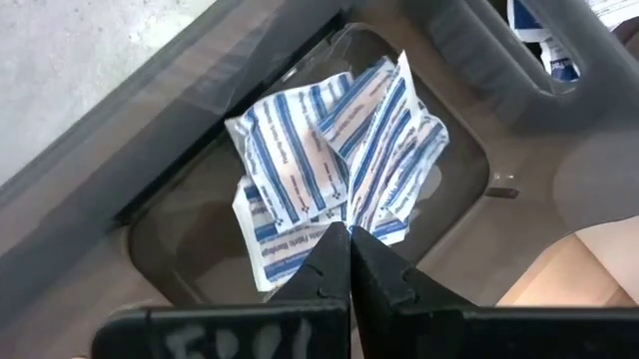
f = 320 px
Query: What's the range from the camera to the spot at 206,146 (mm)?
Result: around 166 millimetres
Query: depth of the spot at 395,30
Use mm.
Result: around 177 millimetres
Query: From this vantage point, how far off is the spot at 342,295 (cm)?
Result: around 6.3 centimetres
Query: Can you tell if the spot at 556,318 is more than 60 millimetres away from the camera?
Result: no
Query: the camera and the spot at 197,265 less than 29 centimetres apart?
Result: yes
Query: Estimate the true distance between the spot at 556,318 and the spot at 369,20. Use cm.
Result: around 17.5 centimetres
